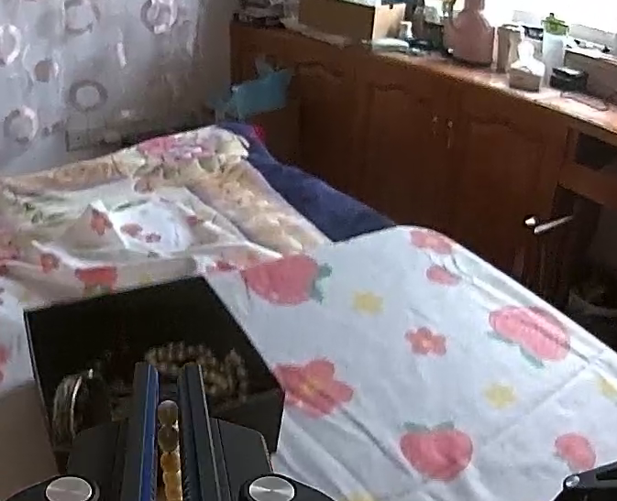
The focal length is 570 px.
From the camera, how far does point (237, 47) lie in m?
2.238

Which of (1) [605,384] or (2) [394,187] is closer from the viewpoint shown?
(1) [605,384]

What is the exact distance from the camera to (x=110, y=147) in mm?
2123

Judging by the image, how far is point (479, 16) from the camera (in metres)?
1.626

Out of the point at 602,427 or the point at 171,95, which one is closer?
the point at 602,427

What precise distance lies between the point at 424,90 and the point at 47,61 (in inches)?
52.42

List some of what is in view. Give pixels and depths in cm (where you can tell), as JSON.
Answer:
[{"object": "strawberry-print sheet", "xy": [445, 350], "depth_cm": 43.2}, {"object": "black box", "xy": [159, 328], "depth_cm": 38.2}, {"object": "pearl necklace", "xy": [169, 463]}]

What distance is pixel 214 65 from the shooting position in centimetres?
226.4

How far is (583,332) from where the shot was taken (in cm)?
46.4

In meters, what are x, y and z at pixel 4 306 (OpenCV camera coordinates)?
(-0.495, 0.096, 0.828)

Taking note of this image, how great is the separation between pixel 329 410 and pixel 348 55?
1.634 meters

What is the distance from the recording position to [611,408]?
38.2cm

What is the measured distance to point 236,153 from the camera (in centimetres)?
140.4

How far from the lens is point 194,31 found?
84.16 inches

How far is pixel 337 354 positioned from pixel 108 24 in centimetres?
190.8

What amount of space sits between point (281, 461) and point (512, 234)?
4.386ft

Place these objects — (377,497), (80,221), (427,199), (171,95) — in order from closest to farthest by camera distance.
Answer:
(377,497), (80,221), (427,199), (171,95)

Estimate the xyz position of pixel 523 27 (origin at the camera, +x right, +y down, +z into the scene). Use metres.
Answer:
(0.734, -0.701, 1.650)
